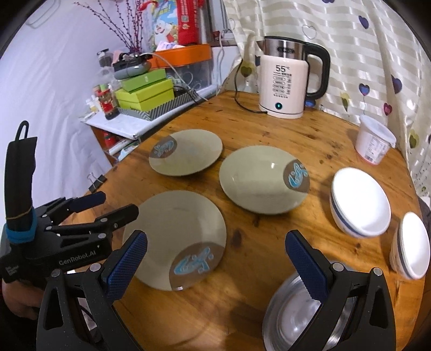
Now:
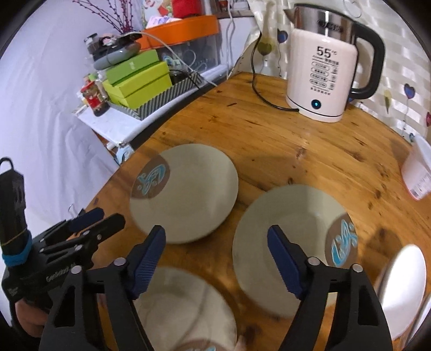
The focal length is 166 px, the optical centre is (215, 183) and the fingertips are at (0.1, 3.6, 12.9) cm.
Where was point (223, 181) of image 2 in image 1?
[212, 145]
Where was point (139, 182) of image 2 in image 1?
[155, 149]
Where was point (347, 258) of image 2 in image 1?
[301, 183]
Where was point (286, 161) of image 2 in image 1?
[254, 138]
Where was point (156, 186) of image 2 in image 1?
[167, 152]
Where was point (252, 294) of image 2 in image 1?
[235, 199]
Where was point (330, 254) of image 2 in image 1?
[288, 181]
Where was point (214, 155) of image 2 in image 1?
[206, 134]
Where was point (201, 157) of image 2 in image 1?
[198, 135]
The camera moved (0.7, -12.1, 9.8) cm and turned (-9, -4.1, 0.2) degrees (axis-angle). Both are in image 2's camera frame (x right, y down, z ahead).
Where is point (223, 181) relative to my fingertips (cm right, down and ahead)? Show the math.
In image 1: (212, 145)
Lens distortion: small
Corrected for the turn = (212, 145) rotated by (9, 4.1, -0.2) degrees = (224, 116)
Disparity in y = 116 − 181 = -65 px
Pixels from centre = 116 − 183 = -67 px
Depth = (focal length × move down − pixels from centre × move ahead) / disparity = (166 × (-12.1) − (-67) × 9.8) / (-65) = (-2008.6 − (-656.6)) / (-65) = -1352 / (-65) = 20.8 cm
Right of the camera = (x − centre x) × depth / focal length = (223 − 215) × 20.8 / 166 = 1.0 cm
Down from the camera = (y − centre y) × depth / focal length = (181 − 183) × 20.8 / 166 = -0.3 cm
From the fingertips = (right, down, depth) − fingertips = (1.0, -0.3, 20.8) − (0.1, 3.6, 12.9) = (0.9, -3.9, 7.9) cm
Between the fingers? no
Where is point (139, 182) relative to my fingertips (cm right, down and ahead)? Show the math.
In image 1: (155, 149)
Lens distortion: small
Corrected for the turn = (155, 149) rotated by (9, 4.1, -0.2) degrees = (166, 122)
Disparity in y = 122 − 182 = -60 px
Pixels from centre = 122 − 183 = -61 px
Depth = (focal length × move down − pixels from centre × move ahead) / disparity = (166 × (-12.1) − (-61) × 9.8) / (-60) = (-2008.6 − (-597.8)) / (-60) = -1410.8 / (-60) = 23.5 cm
Right of the camera ≈ -11.5 cm
Down from the camera ≈ -0.1 cm
From the fingertips = (right, down, depth) − fingertips = (-11.5, -0.1, 23.5) − (0.1, 3.6, 12.9) = (-11.6, -3.7, 10.6) cm
Between the fingers? no
